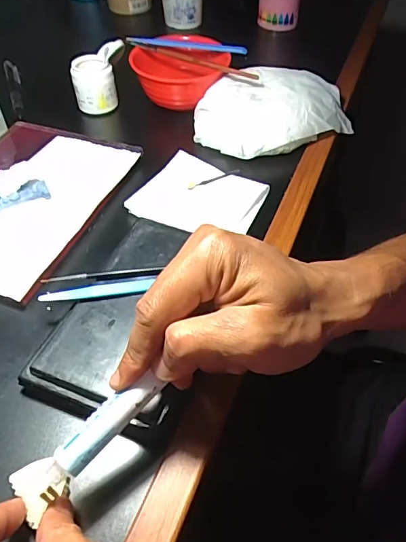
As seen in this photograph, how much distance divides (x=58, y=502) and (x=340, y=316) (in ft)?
0.572

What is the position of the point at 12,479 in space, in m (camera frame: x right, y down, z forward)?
(-0.102, 0.111, 0.251)

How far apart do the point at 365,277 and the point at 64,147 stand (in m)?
0.322

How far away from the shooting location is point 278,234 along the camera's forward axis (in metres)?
0.371

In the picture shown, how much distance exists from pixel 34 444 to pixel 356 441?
1.175ft

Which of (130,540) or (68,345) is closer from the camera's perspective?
(130,540)

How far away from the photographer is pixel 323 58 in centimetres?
95.5

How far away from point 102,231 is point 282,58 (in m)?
0.721

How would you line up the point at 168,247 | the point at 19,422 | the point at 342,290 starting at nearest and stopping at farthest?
the point at 342,290 → the point at 19,422 → the point at 168,247

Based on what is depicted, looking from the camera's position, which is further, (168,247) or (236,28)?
(236,28)

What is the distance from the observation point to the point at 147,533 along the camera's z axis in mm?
240

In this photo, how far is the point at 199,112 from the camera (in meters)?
0.461

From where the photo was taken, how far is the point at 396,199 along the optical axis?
4.515ft

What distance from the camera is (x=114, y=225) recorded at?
38.8cm

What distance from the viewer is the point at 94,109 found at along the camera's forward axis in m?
0.499

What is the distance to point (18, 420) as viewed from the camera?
0.926 feet

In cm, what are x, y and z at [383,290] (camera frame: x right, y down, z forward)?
(10.7, 1.1, 26.0)

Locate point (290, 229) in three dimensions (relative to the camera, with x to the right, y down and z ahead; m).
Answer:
(0.075, -0.036, 0.377)

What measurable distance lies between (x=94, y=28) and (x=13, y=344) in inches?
25.58

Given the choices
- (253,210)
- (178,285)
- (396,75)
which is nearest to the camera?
(178,285)

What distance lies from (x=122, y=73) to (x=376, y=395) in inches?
19.27

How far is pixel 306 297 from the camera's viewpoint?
231 millimetres

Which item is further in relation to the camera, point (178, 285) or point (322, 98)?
point (322, 98)
